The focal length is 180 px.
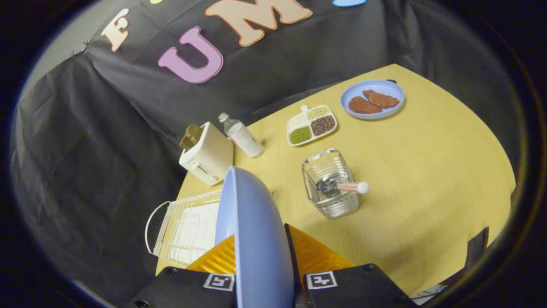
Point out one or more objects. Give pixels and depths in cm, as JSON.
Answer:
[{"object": "upright plate", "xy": [254, 239], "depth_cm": 7.9}]

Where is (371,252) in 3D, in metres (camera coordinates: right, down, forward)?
(0.166, 0.187, 0.214)

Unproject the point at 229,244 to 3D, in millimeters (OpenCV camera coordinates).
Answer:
(-30, 70, 102)

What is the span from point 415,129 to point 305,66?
564mm

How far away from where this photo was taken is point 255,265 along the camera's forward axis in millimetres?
66

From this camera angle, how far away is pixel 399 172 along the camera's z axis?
0.287 metres

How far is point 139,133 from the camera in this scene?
78.9cm

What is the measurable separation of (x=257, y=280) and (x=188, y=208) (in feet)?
2.023

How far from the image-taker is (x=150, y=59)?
597mm

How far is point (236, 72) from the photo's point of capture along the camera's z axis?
0.724 m

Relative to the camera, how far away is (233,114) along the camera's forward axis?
36.49 inches

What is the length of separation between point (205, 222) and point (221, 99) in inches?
26.69

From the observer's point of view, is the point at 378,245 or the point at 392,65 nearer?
the point at 378,245

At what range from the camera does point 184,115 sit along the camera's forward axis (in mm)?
896

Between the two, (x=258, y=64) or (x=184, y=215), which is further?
(x=258, y=64)

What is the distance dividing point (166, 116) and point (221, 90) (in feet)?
1.279

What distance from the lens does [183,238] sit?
474 mm

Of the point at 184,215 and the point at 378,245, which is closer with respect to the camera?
the point at 378,245
